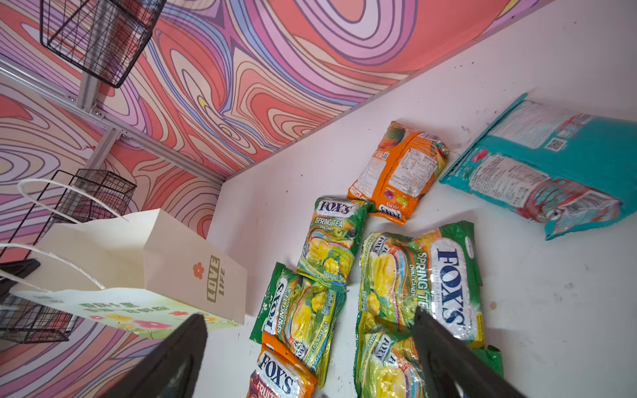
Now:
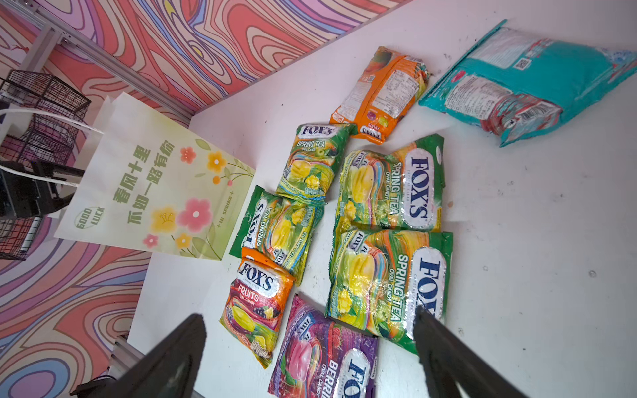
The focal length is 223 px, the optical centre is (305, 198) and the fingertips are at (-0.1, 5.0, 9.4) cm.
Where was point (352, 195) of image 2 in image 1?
[375, 286]
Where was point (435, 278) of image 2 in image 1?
out of view
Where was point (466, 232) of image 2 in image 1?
[520, 346]
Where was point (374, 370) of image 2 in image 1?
out of view
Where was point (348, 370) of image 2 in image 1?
out of view
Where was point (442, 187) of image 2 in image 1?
[478, 286]
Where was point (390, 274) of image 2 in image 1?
out of view
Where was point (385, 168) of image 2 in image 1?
[408, 259]
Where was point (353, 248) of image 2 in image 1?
[378, 356]
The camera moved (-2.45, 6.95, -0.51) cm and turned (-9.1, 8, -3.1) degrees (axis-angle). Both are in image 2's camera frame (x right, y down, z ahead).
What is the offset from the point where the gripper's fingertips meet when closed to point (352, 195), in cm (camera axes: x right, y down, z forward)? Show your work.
Same point in image 1: (375, 286)
Lens distortion: small, but non-square pixels can throw off triangulation
Depth by eye ≈ 33.2 cm
Right of the camera = (x - centre x) × depth / focal length = (352 - 305) × 33.2 / 223 = 7.0 cm
Down from the camera = (y - centre y) × depth / focal length = (195 - 198) × 33.2 / 223 = -0.4 cm
From the fingertips = (right, down, depth) - fingertips = (7.0, -0.4, 33.2) - (-0.1, 5.0, 9.4) = (7.1, -5.4, 23.8) cm
Between the fingers? no
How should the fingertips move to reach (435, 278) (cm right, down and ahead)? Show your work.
Same point in image 1: out of view, so can't triangulate
Depth by eye ≈ 24.7 cm
Right of the camera ≈ 14.4 cm
Down from the camera ≈ 8.3 cm
From the fingertips = (right, down, depth) - fingertips = (14.4, 8.3, 24.7) - (-0.1, 5.0, 9.4) = (14.5, 3.3, 15.3) cm
Between the fingers? no
